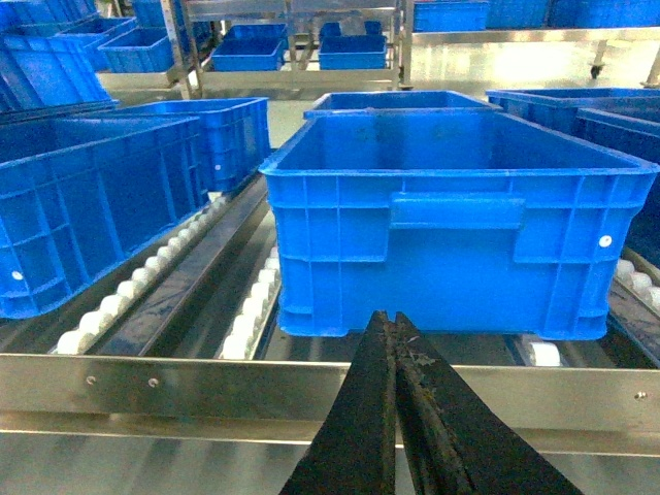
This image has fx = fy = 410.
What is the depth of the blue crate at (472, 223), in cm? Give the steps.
Physical size ≈ 29.5 cm
Edges: (277, 221), (628, 226)
Size in pixels = √((628 - 277)² + (226 - 221)²) = 351 px
Distance from the camera = focal length × physical size / size in pixels = 410 × 29.5 / 351 = 34.5 cm
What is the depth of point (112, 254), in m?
0.544
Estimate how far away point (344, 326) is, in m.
0.398
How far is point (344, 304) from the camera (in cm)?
38.8
